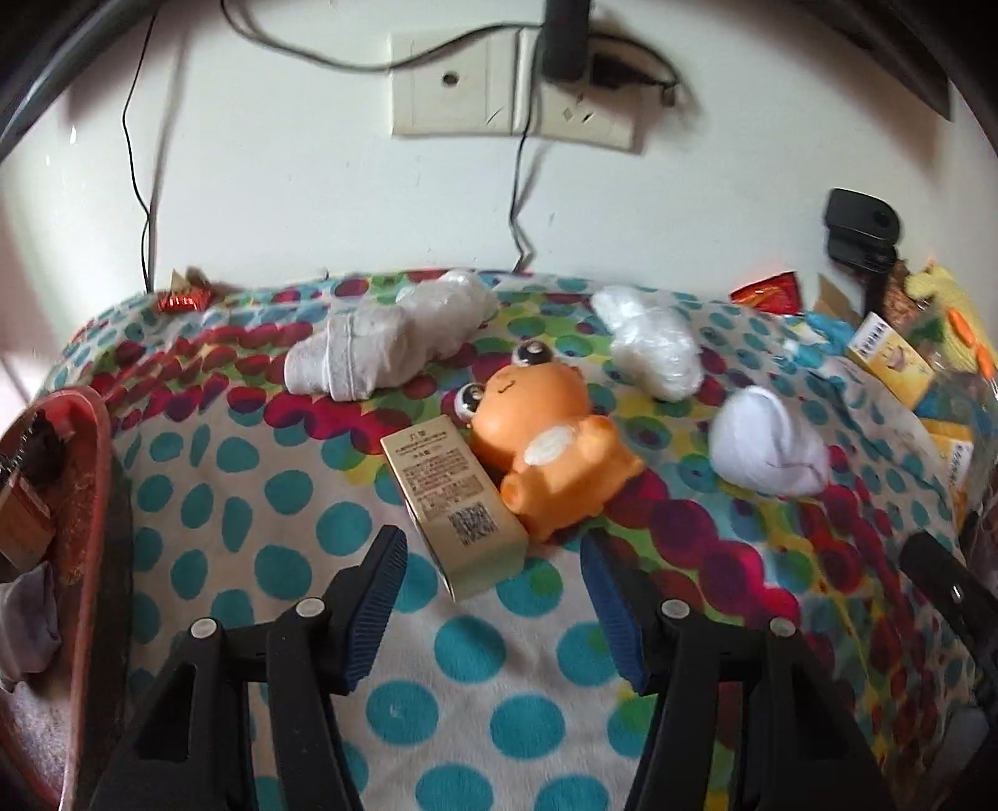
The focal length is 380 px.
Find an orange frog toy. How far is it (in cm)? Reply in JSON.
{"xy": [562, 457], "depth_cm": 12.2}
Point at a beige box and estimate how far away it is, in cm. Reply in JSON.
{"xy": [476, 541], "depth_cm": 11.7}
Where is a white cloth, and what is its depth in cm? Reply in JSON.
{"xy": [764, 448], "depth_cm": 13.1}
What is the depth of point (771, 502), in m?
0.16
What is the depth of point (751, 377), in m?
0.23
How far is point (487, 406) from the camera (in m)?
0.15
